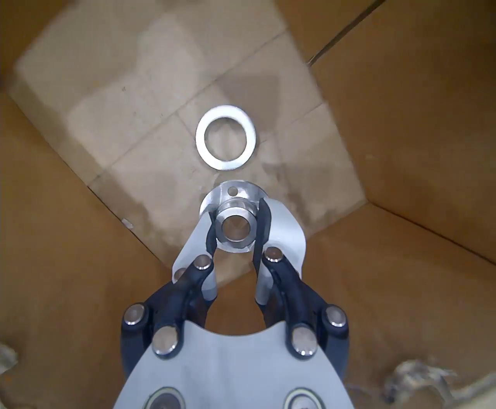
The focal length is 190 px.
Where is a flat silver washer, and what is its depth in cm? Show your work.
Pixel: (225, 138)
Edge pixels: (225, 105), (225, 170)
Size in the image = 170 - 105 = 65 px
Physical size ≈ 5.5 cm
Depth = focal length · physical size / size in the image = 190 · 5.5 / 65 = 16.1 cm
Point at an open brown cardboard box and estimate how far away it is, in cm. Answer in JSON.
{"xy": [426, 136], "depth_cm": 9.0}
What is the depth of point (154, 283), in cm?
18.3
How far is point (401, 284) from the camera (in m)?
0.122
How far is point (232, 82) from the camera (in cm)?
15.3
